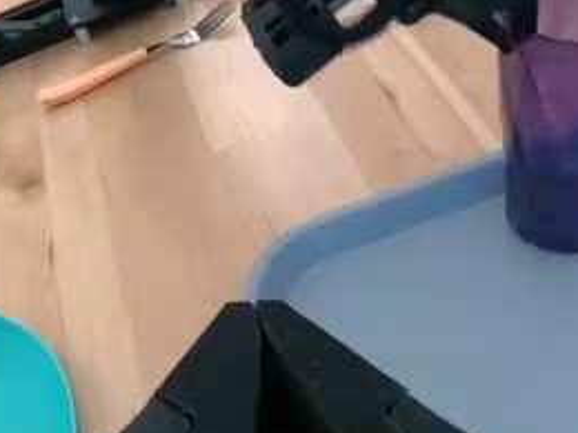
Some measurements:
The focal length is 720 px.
depth from camera for the point at (572, 103)
A rough figure will do. Tell me briefly.
Answer:
Roughly 36 cm from the viewpoint.
Is the gap between the camera and the point at (94, 158) smaller than 100 cm?
Answer:
Yes.
Can you tell how far the point at (278, 278) is from the camera? A rough figure will do. Answer in a sentence.
Answer:
The camera is 48 cm from the point at (278, 278).
If you stretched a string from the point at (92, 334) straight to the point at (443, 258), how long would it be? A rough figure will do. Tell me briefly.
Answer:
Just about 24 cm.
Quick one: depth of the point at (92, 334)? A rough figure will do. Tell me briefly.
Answer:
Around 48 cm.
Estimate the distance between the camera and the point at (450, 29). A rough figure will do. Tell me briefly.
Answer:
61 cm from the camera.
From where this photo was taken, how far away is the point at (443, 258)? A rough figure will do. Tell me briefly.
Answer:
Looks like 47 cm.
What distance is the point at (245, 356) from the camera at? A rough figure will do. Tell me briefly.
Answer:
Depth: 9 cm.
